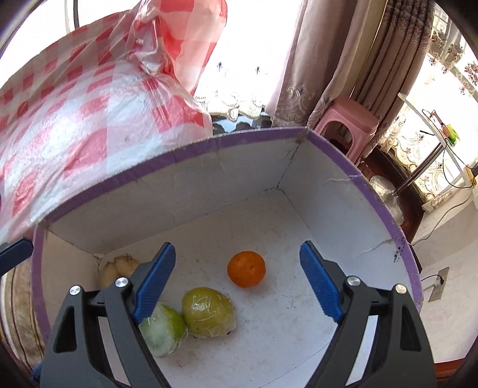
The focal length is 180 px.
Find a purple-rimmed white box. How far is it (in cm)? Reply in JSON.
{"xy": [373, 203], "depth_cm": 15.0}
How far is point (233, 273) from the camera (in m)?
0.18
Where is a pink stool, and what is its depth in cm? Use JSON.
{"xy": [346, 119], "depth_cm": 74.8}
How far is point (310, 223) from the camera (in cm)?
24.0
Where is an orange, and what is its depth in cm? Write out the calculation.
Location: (246, 269)
Endpoints: (226, 269), (266, 269)
Span in pixels = 266 − 226 = 40 px
Physical span ≈ 4.2 cm
Depth = focal length × physical span / span in pixels = 180 × 4.2 / 40 = 18.9 cm
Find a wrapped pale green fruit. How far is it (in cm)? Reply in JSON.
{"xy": [163, 330], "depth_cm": 12.5}
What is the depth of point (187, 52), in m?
0.24
